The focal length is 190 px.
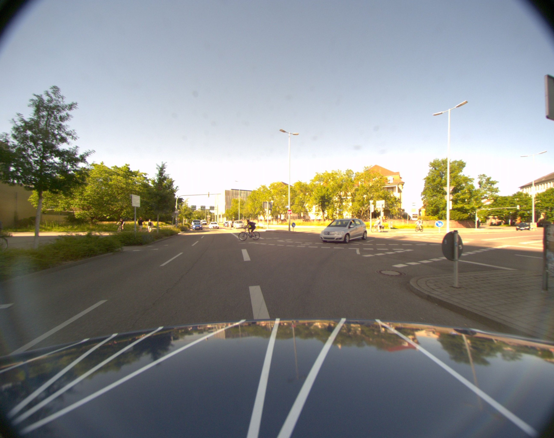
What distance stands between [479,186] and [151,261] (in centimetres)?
8027

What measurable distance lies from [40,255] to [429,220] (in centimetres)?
7089

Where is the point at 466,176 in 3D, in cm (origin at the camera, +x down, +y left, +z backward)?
(-1320, -5664, -5835)

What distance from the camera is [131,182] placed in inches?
980

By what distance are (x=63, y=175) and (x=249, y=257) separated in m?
7.20

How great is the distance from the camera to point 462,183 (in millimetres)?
59792

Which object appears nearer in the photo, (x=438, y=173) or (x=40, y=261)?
(x=40, y=261)

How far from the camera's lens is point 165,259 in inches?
343

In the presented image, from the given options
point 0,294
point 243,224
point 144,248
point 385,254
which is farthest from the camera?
point 243,224

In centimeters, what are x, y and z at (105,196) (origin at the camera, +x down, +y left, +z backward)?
(-264, 1879, -2122)

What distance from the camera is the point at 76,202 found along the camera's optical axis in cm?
1972

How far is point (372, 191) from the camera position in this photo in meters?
64.9

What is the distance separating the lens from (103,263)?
7.97 m

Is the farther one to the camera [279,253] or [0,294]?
[279,253]

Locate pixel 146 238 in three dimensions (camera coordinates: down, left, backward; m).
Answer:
(1.21, 9.05, -13.42)

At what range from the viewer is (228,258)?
29.1 ft

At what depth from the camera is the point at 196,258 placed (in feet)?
29.2

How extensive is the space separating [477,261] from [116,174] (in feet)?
108

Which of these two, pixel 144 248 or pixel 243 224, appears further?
pixel 243 224

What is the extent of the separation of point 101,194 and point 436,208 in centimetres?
9809

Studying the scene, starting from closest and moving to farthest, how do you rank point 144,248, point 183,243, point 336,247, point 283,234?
point 336,247
point 144,248
point 183,243
point 283,234

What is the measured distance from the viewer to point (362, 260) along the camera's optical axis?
791cm

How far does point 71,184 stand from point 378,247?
14.4m
